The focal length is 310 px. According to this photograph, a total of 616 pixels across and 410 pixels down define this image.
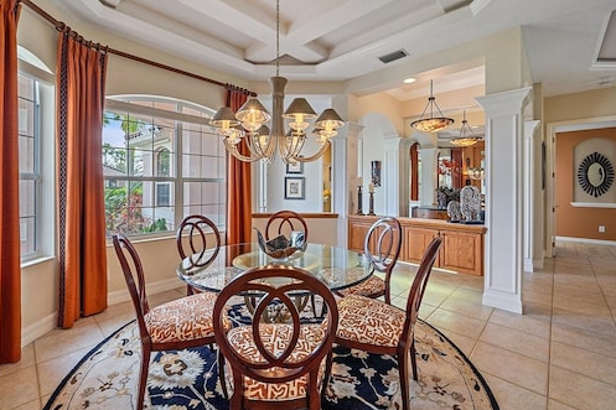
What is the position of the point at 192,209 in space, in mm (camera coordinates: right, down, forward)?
(-1605, 55, 4204)

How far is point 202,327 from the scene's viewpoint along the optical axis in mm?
1838

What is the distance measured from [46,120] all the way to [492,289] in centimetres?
461

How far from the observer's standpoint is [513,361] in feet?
7.87

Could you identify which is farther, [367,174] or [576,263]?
[367,174]

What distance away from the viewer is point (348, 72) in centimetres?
428

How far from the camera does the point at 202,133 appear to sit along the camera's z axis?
4.22 metres

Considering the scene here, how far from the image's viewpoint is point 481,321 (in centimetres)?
306

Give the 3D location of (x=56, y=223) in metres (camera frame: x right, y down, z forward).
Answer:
(-2.23, 0.16, 2.64)

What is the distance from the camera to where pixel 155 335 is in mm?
1776

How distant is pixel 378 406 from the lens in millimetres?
1870

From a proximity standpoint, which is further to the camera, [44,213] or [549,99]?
[549,99]

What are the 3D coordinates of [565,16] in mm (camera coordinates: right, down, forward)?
(2417, -1786, 2924)

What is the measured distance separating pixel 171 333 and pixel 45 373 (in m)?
1.11

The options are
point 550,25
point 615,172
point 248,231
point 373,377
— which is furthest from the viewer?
point 615,172

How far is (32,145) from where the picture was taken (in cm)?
258

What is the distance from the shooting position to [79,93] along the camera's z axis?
8.73ft

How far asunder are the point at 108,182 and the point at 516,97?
4373 millimetres

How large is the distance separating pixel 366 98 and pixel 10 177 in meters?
4.66

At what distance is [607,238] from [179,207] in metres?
8.82

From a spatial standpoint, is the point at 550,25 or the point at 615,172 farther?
the point at 615,172

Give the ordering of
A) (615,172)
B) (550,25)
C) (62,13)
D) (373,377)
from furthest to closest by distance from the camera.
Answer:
(615,172)
(550,25)
(62,13)
(373,377)

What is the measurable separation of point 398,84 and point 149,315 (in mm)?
4025
